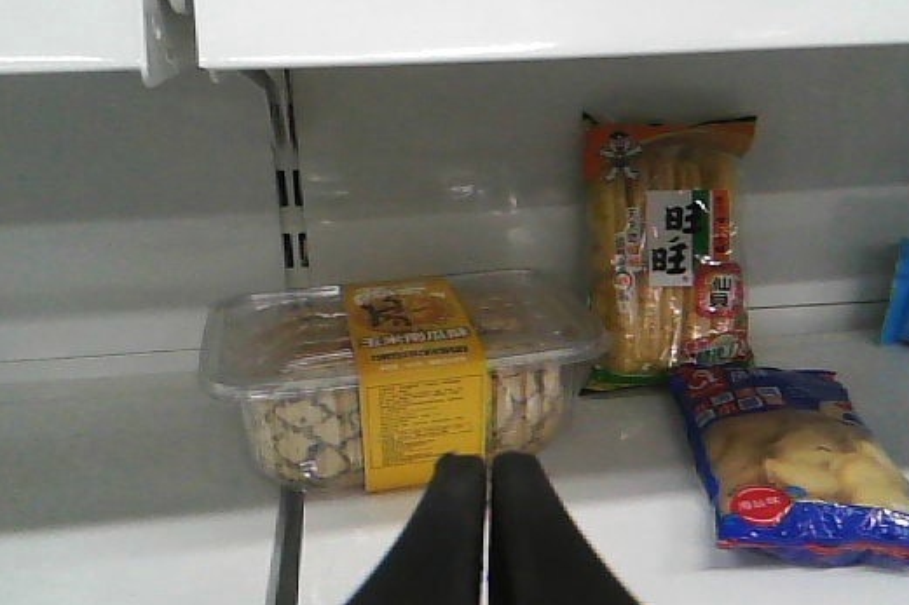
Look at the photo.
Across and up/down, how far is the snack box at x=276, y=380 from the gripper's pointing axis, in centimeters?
left by 11.6 centimeters and down by 14.2 centimeters
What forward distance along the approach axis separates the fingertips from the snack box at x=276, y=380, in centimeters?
33.3 centimeters
